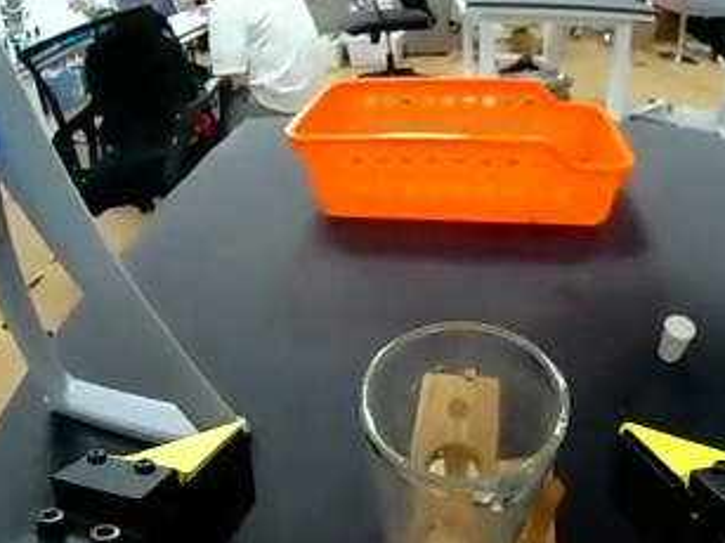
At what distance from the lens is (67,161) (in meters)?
1.239

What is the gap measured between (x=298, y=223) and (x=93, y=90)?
106.5 cm

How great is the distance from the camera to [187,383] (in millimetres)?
248

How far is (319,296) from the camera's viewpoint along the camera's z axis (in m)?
0.384

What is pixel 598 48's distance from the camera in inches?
142.03

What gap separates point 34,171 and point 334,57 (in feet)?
12.171

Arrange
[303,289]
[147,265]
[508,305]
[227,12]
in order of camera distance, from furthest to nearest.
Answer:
[227,12] > [147,265] > [303,289] > [508,305]

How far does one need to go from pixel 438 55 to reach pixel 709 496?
388.7cm

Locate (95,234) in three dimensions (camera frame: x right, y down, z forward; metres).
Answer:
(-0.120, -0.015, 0.202)

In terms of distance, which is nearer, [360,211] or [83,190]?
[360,211]

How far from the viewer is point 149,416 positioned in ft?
0.948

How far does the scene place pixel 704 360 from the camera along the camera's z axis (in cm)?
27.8

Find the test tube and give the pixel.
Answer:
(466,487)

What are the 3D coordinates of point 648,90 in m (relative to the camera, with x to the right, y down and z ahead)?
(1.891, -1.215, 2.812)

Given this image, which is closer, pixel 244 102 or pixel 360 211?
pixel 360 211

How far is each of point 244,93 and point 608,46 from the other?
138.64 inches

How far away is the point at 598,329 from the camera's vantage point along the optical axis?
0.318 meters

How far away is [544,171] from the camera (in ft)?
1.225
